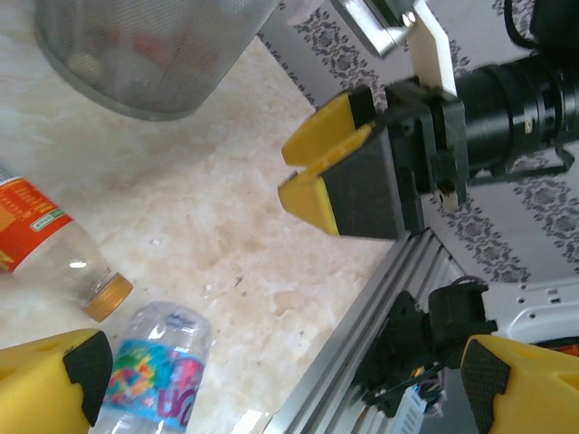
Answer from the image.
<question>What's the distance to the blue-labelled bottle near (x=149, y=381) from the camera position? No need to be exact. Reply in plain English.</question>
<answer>That's 24 cm.</answer>
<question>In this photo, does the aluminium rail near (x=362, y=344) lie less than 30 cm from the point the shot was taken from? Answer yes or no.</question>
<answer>No</answer>
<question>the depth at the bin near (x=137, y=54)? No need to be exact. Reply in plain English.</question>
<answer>Maybe 35 cm.</answer>
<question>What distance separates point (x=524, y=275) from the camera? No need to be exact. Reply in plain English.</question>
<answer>Point (x=524, y=275) sits about 67 cm away.</answer>
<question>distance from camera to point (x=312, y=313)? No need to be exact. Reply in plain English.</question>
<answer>About 45 cm from the camera.</answer>
